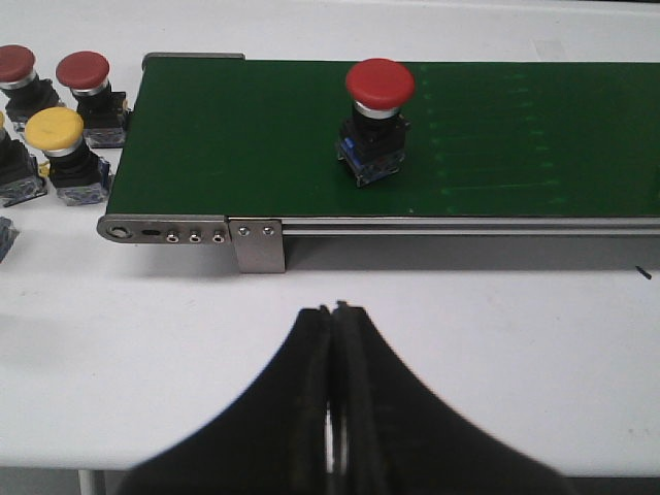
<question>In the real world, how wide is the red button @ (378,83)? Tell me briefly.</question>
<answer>Something like 3.7 cm.</answer>
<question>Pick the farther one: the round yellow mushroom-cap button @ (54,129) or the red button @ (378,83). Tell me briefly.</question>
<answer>Farther: the round yellow mushroom-cap button</answer>
